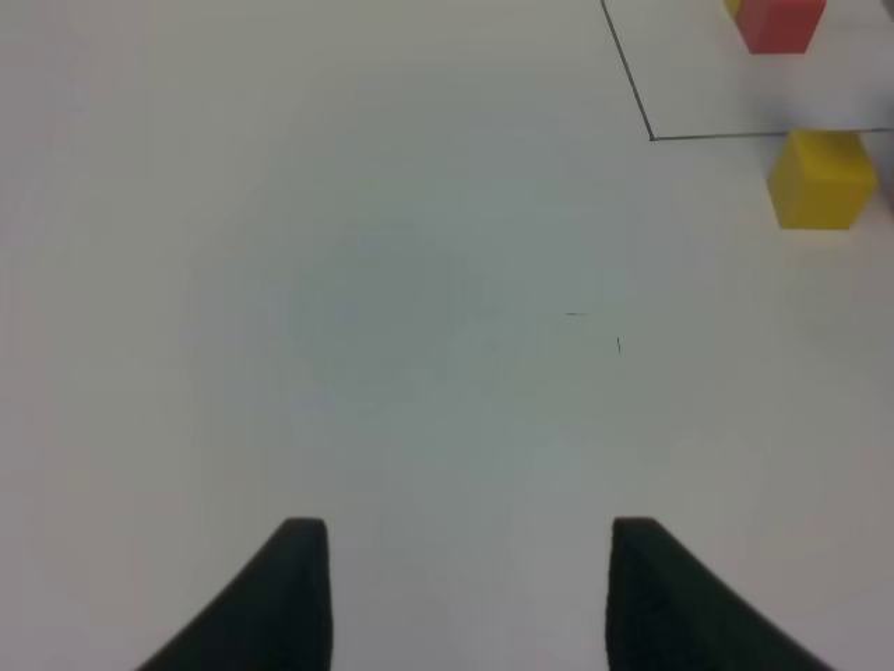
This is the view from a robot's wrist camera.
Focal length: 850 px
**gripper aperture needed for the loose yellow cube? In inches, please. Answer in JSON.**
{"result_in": 2.0}

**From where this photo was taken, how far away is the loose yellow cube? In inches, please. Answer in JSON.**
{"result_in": 15.2}

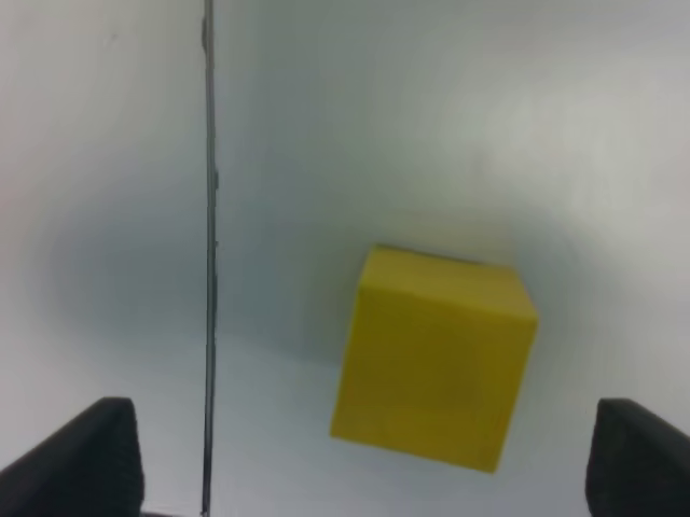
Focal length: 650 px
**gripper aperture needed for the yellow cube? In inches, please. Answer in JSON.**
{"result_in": 1.6}

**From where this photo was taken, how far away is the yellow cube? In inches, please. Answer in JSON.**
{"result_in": 5.9}

